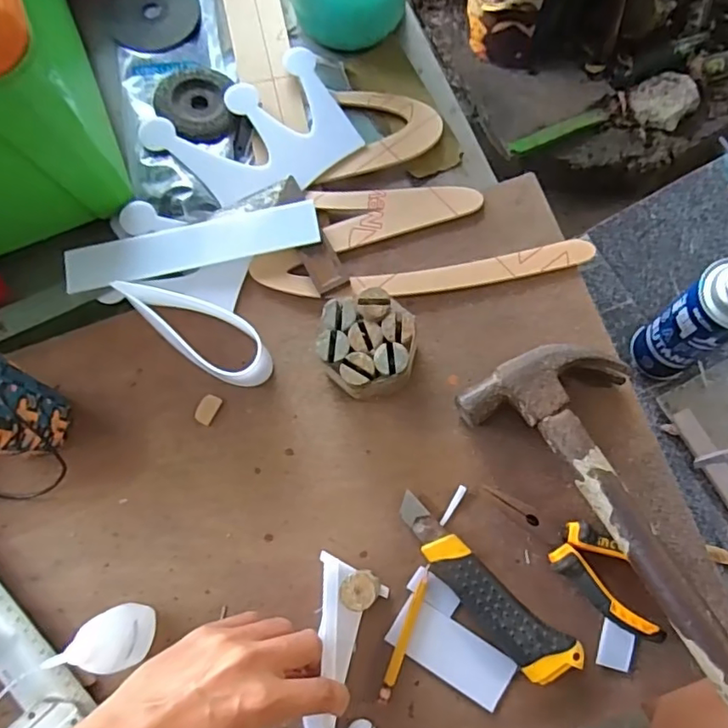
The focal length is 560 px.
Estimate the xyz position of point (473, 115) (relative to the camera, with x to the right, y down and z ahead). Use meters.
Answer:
(0.238, -0.519, 1.260)

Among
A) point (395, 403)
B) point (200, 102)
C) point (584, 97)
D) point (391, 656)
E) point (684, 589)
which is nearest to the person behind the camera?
point (684, 589)

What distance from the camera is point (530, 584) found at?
397 mm

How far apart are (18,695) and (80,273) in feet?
1.07

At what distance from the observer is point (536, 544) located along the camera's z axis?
402 millimetres

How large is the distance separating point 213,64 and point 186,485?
1.284 ft

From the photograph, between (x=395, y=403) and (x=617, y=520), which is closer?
(x=617, y=520)

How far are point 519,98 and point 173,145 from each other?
93.8 centimetres

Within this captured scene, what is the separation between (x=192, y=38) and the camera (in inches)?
22.86

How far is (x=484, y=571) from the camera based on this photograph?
0.39 m

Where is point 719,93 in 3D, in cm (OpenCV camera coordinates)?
(76.7, -57.3, 123.8)

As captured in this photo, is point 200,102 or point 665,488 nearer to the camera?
point 665,488

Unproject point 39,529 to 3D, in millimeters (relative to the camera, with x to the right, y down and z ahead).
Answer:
(-248, 129, 437)

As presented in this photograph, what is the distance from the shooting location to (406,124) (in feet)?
1.74

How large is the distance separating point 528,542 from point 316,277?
0.27 m

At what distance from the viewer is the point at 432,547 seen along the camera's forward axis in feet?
1.31

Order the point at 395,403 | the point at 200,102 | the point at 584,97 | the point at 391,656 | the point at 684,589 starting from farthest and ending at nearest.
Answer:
the point at 584,97
the point at 200,102
the point at 395,403
the point at 391,656
the point at 684,589

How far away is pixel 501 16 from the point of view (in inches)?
46.98

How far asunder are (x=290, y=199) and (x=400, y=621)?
1.167 ft

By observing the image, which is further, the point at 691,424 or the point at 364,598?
the point at 691,424

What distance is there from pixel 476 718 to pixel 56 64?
64.3 cm

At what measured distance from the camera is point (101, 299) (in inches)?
19.32

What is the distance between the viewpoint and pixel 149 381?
18.56 inches
